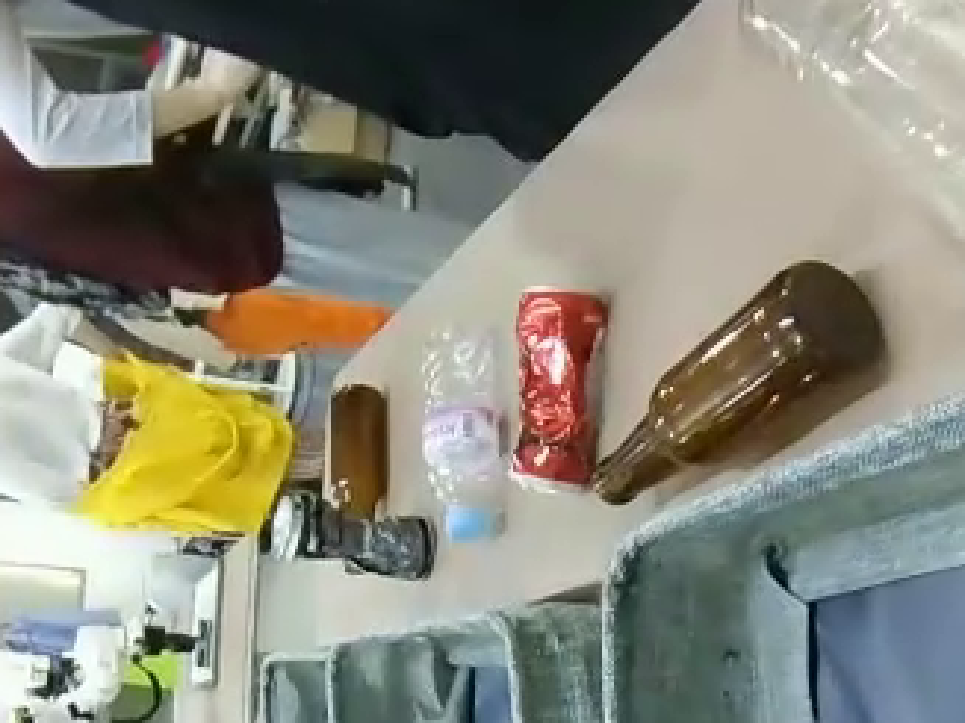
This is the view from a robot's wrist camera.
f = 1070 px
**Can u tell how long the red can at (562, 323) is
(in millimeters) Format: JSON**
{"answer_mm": 122}

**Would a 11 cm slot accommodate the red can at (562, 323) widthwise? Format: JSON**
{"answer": true}

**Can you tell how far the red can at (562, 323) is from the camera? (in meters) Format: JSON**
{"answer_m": 0.648}

